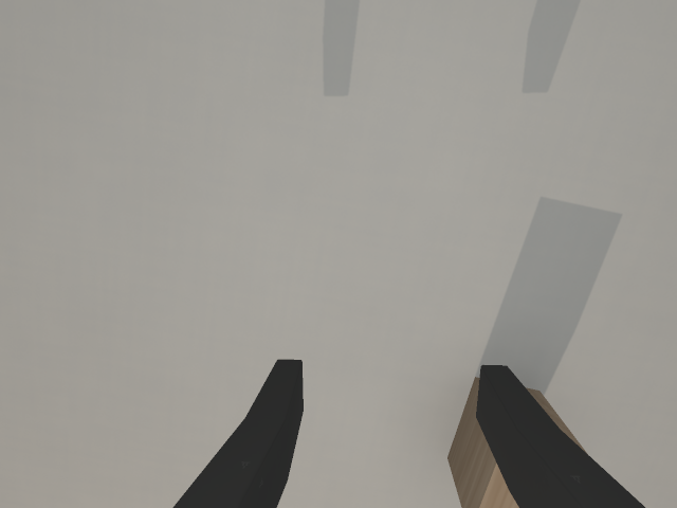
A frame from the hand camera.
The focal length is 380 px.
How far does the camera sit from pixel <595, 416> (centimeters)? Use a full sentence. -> The z-distance from the camera to pixel <595, 416> is 17.0 centimeters.
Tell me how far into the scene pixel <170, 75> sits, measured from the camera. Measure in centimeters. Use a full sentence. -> Relative to the camera, pixel <170, 75> sits at a depth of 14.3 centimeters.
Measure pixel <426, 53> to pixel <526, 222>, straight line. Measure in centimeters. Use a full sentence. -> The vector from pixel <426, 53> to pixel <526, 222> has a length of 7.4 centimeters.
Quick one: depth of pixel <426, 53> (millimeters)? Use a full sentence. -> Along the camera's viewing axis, pixel <426, 53> is 137 millimeters out.
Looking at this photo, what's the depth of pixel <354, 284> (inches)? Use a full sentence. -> Pixel <354, 284> sits 6.3 inches from the camera.
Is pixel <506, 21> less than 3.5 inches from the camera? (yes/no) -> no
